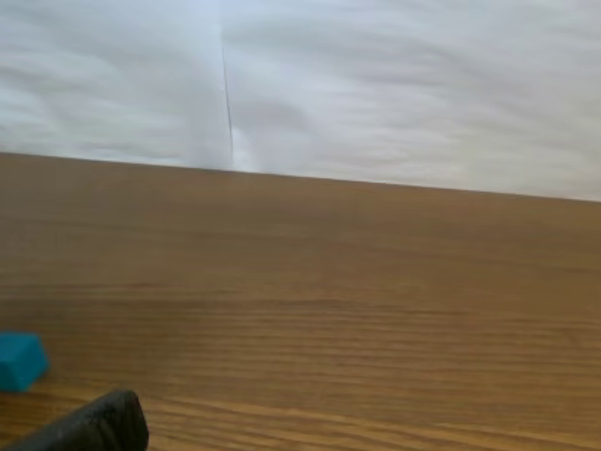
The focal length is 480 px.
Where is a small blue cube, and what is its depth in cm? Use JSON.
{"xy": [11, 361], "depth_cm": 30.5}
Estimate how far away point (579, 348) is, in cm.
37.8
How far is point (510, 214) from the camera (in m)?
0.57
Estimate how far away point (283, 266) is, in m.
0.46
